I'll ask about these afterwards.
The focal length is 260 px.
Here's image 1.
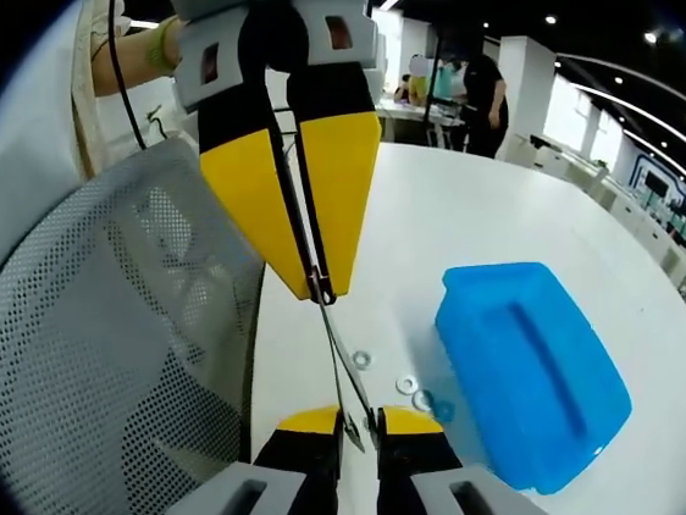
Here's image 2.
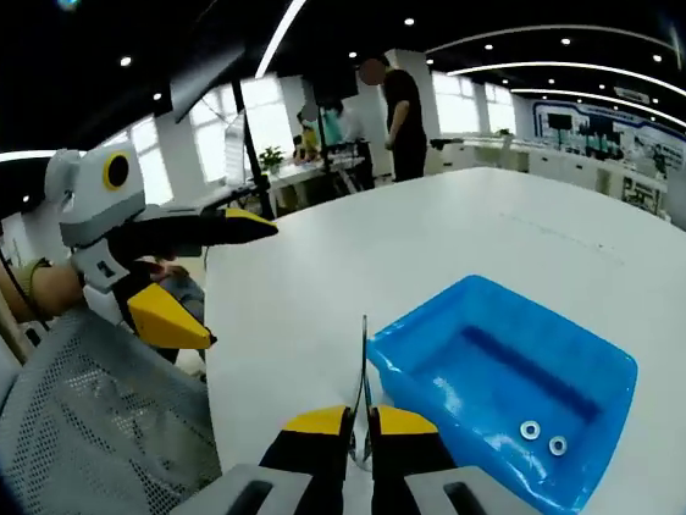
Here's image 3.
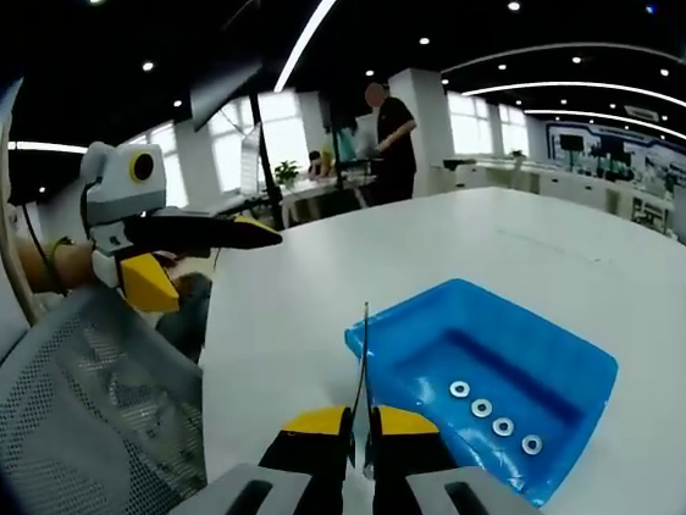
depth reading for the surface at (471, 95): 416.6 cm
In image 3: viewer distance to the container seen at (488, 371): 16.8 cm
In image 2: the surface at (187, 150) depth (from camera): 320.3 cm
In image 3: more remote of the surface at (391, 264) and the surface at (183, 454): The surface at (391, 264)
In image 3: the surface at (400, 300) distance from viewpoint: 29.9 cm
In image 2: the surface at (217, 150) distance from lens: 340.7 cm
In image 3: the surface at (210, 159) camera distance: 347.7 cm
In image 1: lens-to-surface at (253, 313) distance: 22.4 cm
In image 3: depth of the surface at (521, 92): 360.8 cm
